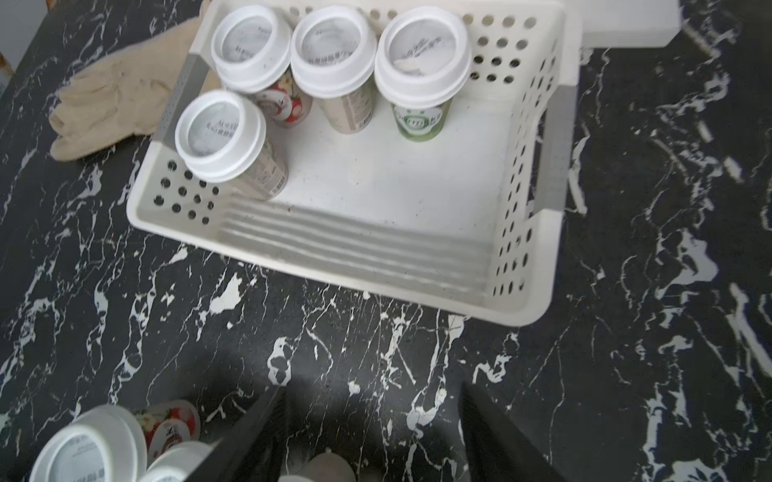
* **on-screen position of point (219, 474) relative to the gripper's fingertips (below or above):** below
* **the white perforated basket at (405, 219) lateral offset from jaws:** 2.7cm right
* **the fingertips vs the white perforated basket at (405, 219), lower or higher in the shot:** lower
